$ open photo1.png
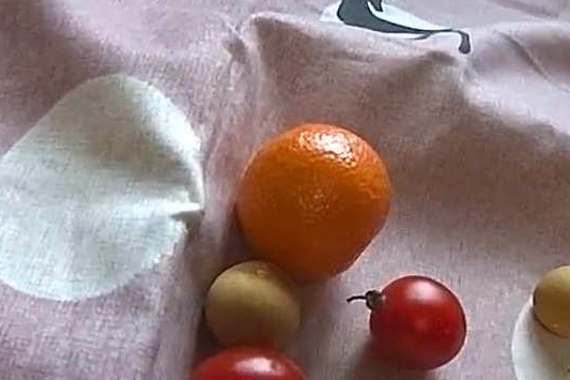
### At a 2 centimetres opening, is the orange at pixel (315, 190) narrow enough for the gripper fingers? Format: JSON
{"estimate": false}

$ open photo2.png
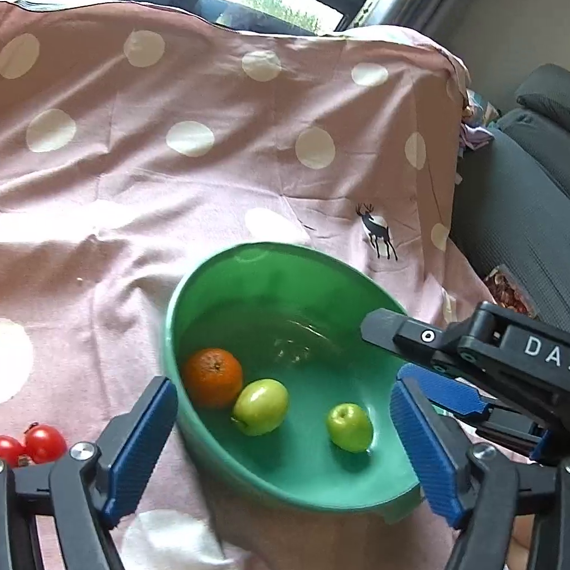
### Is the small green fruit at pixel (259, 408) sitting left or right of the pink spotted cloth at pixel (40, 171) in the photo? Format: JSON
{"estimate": "right"}

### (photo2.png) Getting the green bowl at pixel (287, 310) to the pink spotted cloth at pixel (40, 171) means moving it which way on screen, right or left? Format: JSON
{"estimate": "left"}

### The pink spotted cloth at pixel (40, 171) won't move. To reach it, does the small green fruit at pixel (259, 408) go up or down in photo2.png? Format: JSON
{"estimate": "up"}

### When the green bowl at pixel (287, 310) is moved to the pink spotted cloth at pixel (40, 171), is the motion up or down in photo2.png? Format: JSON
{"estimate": "up"}

